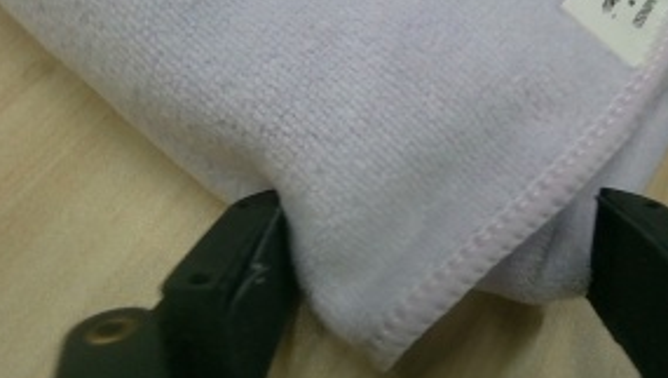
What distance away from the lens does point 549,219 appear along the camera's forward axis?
8.6cm

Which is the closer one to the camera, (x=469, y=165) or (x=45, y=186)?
(x=469, y=165)

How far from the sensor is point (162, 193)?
11.5 centimetres

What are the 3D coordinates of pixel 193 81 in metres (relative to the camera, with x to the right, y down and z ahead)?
(-0.025, -0.019, 0.094)

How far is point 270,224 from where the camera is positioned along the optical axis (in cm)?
8.5

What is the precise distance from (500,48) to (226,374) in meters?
0.076

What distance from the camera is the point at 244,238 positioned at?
79mm

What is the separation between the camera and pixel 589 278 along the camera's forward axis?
0.089m

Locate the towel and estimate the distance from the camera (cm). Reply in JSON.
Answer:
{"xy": [366, 52], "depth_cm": 9.7}

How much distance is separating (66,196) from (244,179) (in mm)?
44

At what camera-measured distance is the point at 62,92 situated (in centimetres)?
12.3

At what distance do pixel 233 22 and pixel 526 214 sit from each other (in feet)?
0.211

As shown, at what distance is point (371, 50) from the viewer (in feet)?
0.317

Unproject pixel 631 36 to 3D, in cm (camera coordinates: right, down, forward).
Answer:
(6.7, -3.5, 10.8)

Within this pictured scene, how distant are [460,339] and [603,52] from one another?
0.069 meters

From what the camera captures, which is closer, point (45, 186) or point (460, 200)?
point (460, 200)

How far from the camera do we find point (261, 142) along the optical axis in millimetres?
91
